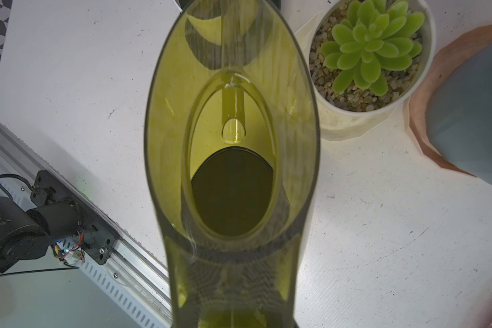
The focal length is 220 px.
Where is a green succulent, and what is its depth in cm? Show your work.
Pixel: (371, 45)
Edge pixels: (340, 22), (402, 70)
Size in the image = sqrt((402 - 340)**2 + (70 - 22)**2) = 78 px
True size ~ 5.6 cm
Distance from the camera = focal length * true size / size in the image = 220 * 5.6 / 78 = 15.8 cm
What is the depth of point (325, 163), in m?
0.279
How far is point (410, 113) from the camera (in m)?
0.244
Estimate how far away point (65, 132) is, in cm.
38.7
